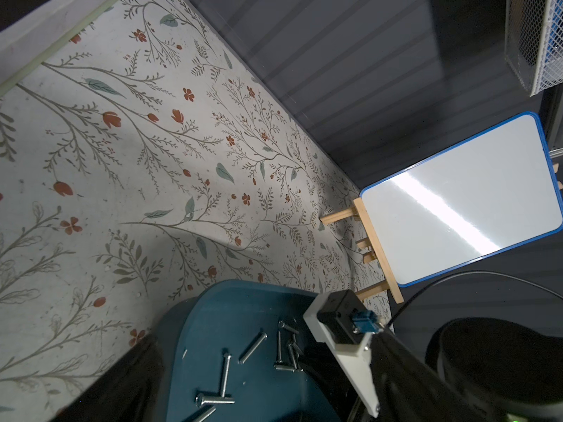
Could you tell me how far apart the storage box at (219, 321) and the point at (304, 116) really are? Approx. 46.2 cm.
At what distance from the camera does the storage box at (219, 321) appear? Approx. 23.0 cm.
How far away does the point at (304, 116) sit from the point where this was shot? Approx. 55.5 cm.
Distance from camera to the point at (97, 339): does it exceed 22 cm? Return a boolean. False
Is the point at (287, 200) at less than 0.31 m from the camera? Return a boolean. False
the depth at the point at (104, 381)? Approx. 6.5 cm.
